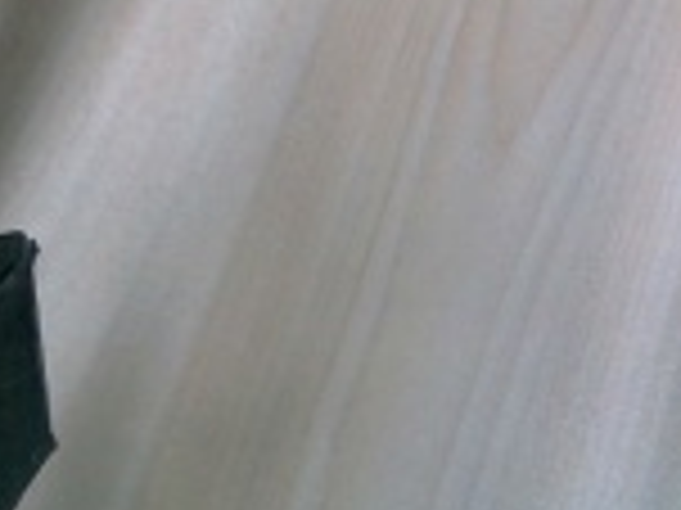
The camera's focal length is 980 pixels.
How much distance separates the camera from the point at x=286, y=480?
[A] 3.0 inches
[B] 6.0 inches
[B] 6.0 inches
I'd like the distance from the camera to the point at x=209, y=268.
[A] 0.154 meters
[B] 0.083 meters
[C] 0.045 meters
[A] 0.154 meters
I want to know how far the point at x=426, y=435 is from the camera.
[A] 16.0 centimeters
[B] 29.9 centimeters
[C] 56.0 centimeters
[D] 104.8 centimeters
[A] 16.0 centimeters
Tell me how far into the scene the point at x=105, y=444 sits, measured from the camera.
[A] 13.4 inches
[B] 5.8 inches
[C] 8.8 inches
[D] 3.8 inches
[B] 5.8 inches
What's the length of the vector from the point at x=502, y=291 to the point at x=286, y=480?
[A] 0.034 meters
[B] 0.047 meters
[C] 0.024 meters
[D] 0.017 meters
[B] 0.047 meters
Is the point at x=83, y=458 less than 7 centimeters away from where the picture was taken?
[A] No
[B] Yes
[A] No
